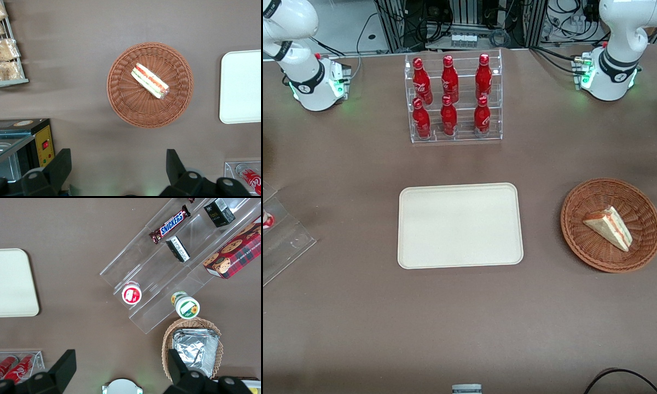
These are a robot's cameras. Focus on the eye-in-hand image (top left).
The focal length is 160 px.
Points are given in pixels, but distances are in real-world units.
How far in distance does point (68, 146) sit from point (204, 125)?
55.3 cm

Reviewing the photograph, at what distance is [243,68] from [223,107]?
0.515 ft

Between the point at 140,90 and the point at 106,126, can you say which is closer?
the point at 140,90

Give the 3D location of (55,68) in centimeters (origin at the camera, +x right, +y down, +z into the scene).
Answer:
(-28.0, -10.8, 60.6)

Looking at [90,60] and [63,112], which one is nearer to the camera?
[90,60]

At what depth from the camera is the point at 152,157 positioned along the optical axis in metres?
0.658

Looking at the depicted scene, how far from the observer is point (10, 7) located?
22.50 inches

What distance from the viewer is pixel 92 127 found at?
2.112 feet

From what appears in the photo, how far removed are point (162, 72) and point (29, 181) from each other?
529 mm

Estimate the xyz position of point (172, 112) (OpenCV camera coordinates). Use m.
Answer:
(0.150, 0.054, 0.584)

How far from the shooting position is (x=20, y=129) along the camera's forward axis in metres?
0.544

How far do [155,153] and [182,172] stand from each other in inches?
22.60

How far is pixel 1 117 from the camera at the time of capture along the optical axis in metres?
0.652

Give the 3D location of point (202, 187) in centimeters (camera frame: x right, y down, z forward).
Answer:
(4.4, 5.4, 9.7)

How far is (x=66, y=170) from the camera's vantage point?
14.1 cm

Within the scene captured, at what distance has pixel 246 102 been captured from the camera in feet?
1.965

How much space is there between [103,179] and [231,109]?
58.7 cm

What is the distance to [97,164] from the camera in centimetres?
67.5

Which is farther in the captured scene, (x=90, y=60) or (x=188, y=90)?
(x=90, y=60)

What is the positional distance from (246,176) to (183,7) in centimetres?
66.4

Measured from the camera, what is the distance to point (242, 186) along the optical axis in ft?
0.306
